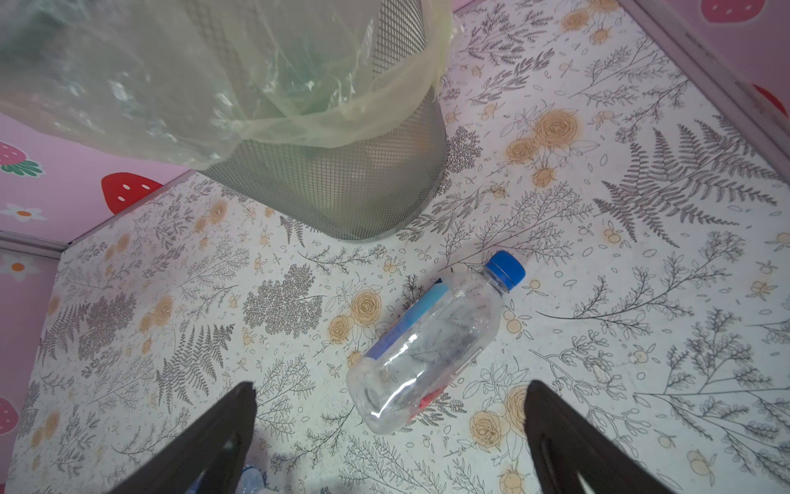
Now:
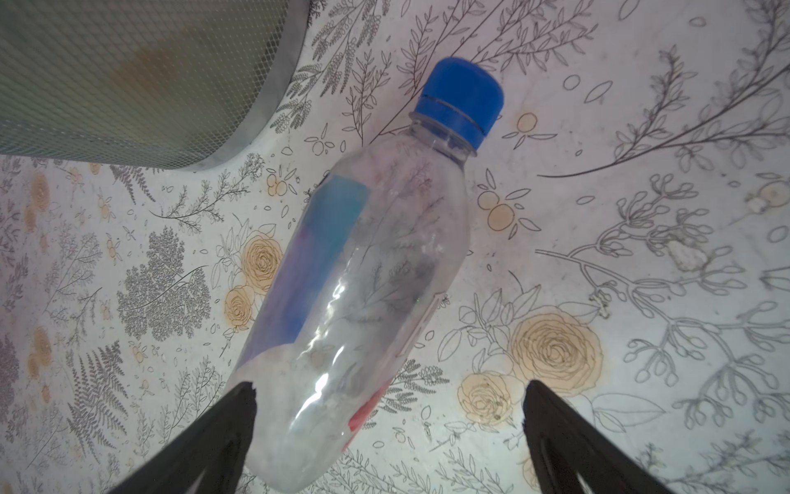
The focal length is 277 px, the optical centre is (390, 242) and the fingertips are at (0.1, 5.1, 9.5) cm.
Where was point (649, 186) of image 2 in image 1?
[588, 334]
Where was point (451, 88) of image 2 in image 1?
[503, 263]
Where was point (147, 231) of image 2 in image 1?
[290, 262]
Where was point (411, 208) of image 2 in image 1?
[467, 305]
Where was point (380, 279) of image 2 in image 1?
[439, 339]
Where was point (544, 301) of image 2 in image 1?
[529, 378]
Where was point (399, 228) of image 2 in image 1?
[457, 314]
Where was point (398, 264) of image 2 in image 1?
[451, 333]
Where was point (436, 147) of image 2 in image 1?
[490, 282]
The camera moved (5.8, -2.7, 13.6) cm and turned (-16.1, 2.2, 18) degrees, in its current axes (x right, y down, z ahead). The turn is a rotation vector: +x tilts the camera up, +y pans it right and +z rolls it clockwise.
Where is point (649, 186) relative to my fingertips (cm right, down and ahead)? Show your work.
Match in image 1: (588, 334)
Lens distortion: small
Corrected for the turn = (588, 334) rotated by (16.1, -2.2, -18) degrees = (574, 193)
Disparity in x = 574 - 649 = -75 px
Pixels from centre = 574 - 390 = 184 px
Depth = (focal length · move right - pixels from centre · move ahead) / disparity = (277 · 5.8 - 184 · 13.6) / (-75) = (1606.6 - 2502.4) / (-75) = -895.8 / (-75) = 11.9 cm
Right of the camera = (x - centre x) · depth / focal length = (649 - 390) · 11.9 / 277 = 11.1 cm
Down from the camera = (y - centre y) · depth / focal length = (186 - 242) · 11.9 / 277 = -2.4 cm
Offset = (right, down, depth) - fingertips = (11.1, -2.4, 11.9) - (0.1, 5.1, 9.5) = (11.0, -7.5, 2.4) cm
If I closed now, would that point be between the fingertips? no
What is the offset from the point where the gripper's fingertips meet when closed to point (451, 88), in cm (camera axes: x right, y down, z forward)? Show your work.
Match in image 1: (503, 263)
Lens distortion: small, but non-square pixels can throw off triangulation
Depth by eye ≈ 10.3 cm
Right of the camera ≈ 2.3 cm
Down from the camera ≈ -5.4 cm
Offset = (right, down, depth) - fingertips = (2.3, -5.4, 10.3) - (0.1, 5.1, 9.5) = (2.2, -10.5, 0.8) cm
If I closed now, would that point be between the fingertips? no
